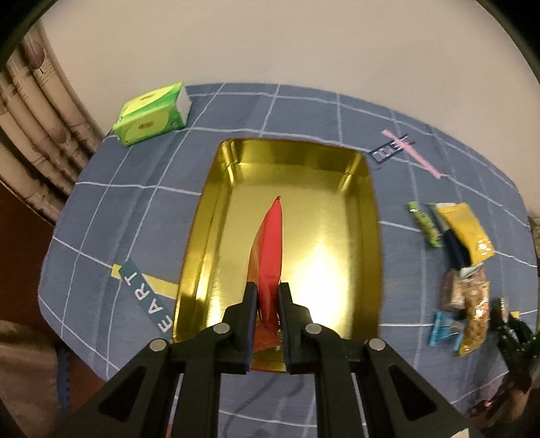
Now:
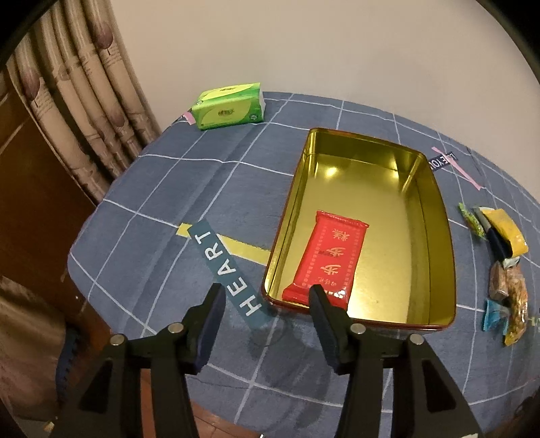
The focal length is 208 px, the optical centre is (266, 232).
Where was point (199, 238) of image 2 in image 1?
[128, 280]
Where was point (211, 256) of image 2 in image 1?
[141, 296]
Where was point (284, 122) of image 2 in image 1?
[207, 125]
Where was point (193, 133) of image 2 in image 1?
[121, 151]
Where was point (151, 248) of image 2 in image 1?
[95, 289]
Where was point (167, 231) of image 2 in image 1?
[104, 272]
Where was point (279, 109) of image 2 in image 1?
[204, 108]
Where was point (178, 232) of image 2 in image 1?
[112, 274]
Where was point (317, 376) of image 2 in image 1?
[245, 398]
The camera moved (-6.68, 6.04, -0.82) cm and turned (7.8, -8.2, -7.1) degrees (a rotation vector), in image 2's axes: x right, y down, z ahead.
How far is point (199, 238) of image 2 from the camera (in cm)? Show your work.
Same point in image 1: (128, 280)
Lens distortion: too large to triangulate
Depth ≈ 23.3 cm
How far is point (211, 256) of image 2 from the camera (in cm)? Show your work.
Same point in image 1: (141, 296)
Lens distortion: too large to triangulate
Depth ≈ 22.0 cm
